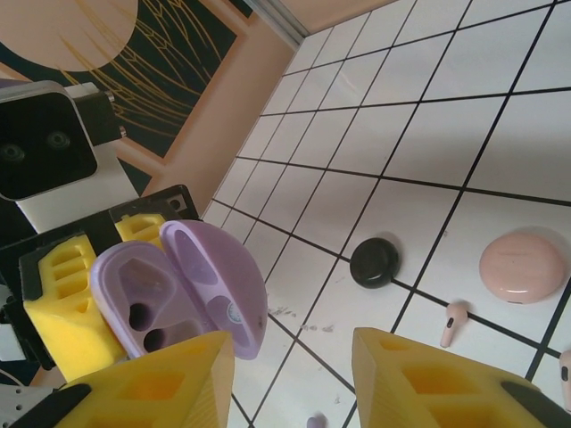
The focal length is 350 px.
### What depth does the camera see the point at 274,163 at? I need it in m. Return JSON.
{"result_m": 0.596}

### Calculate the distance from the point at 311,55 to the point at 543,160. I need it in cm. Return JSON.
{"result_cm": 52.1}

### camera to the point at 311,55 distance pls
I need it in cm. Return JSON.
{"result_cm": 68.8}

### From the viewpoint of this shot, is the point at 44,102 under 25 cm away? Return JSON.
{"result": true}

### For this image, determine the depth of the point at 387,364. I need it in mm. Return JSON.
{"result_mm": 70}

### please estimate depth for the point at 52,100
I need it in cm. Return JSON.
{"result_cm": 14.6}

